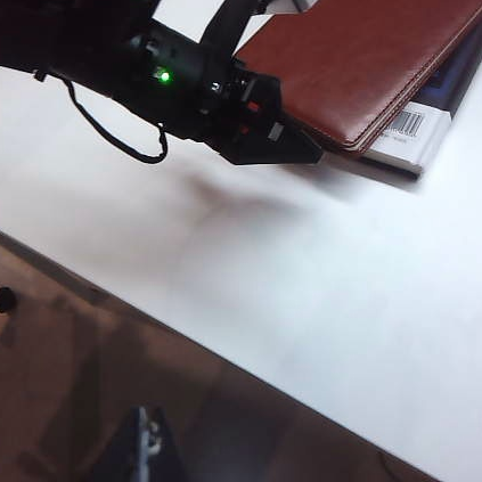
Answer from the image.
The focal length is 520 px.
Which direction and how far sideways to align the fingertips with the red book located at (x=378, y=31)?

15.7 cm to the right, roughly.

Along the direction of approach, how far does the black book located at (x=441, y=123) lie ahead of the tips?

Approximately 32.1 cm.

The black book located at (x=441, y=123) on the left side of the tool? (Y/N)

N

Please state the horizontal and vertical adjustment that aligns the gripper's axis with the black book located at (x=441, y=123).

It's 19.7 cm to the right and 7.5 cm down in the gripper's frame.

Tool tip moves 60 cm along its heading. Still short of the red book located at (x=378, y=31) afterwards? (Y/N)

N

